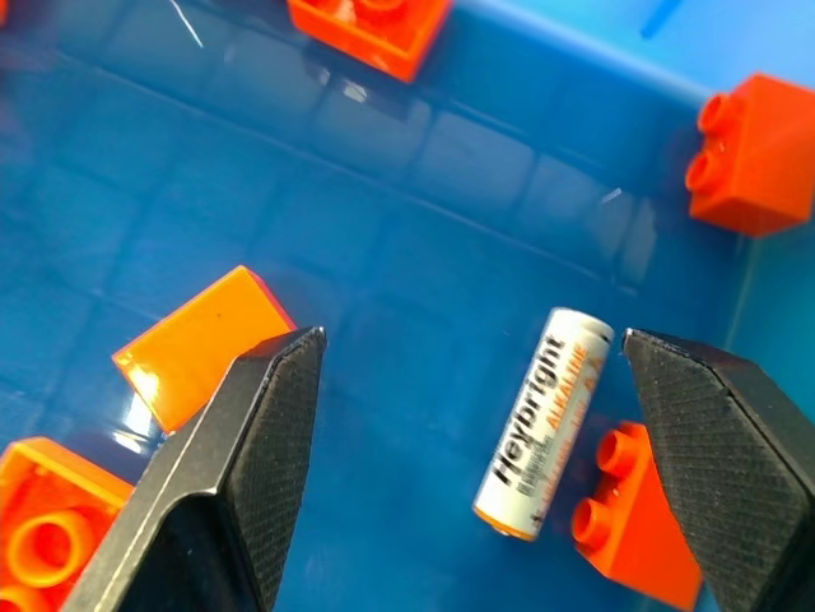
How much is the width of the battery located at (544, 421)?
15 mm.

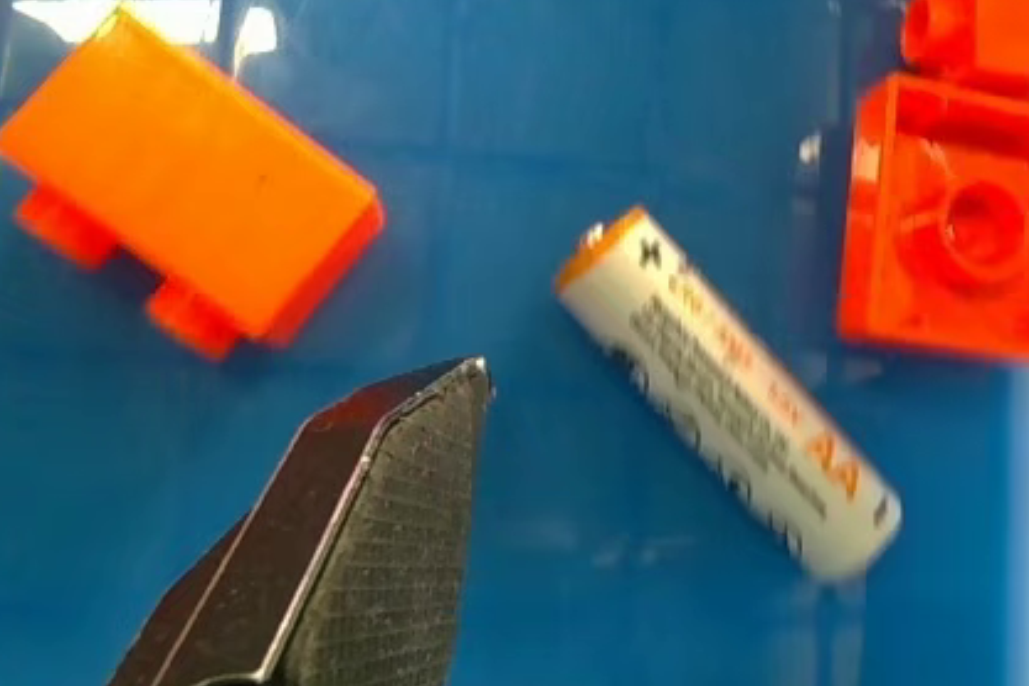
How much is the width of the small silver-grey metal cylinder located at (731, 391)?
15 mm.

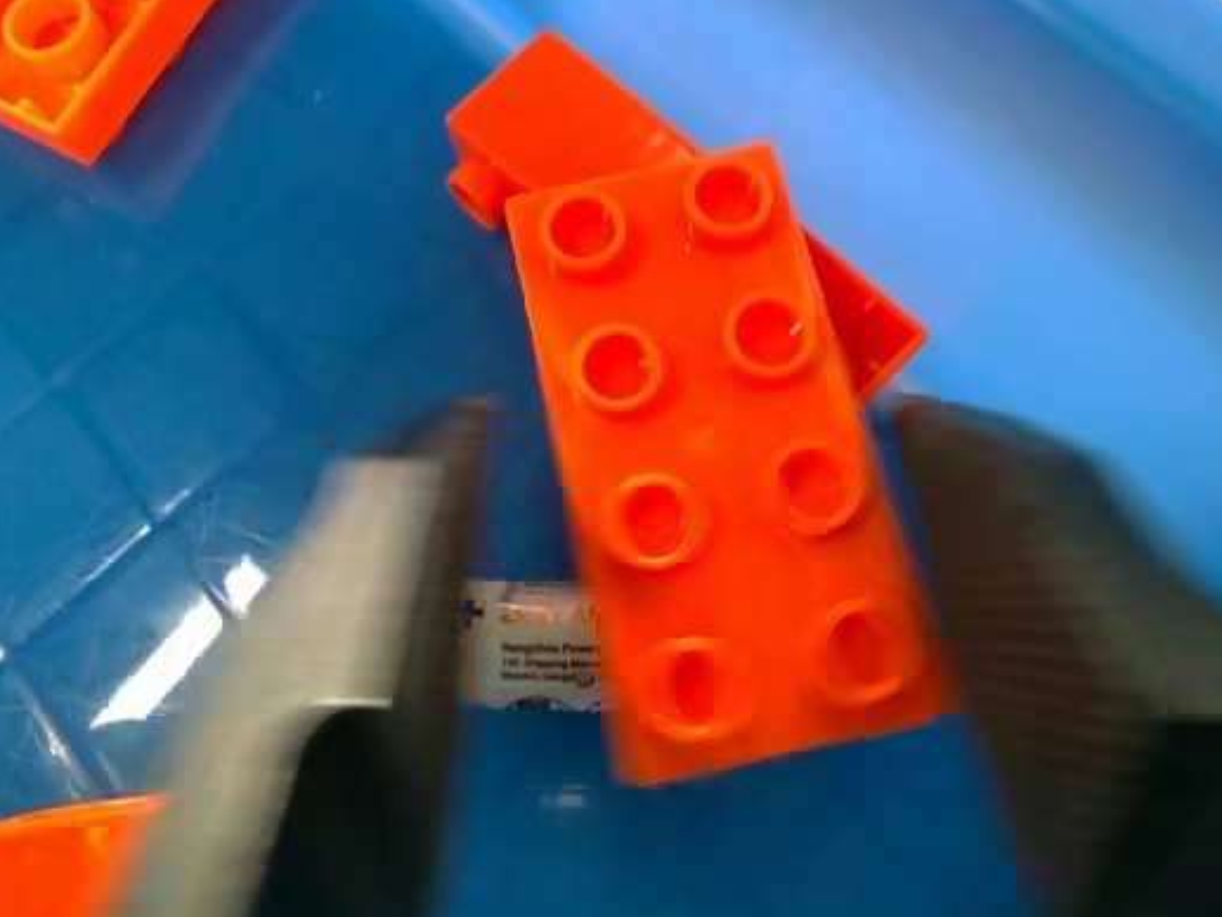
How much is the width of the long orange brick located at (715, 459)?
30 mm.

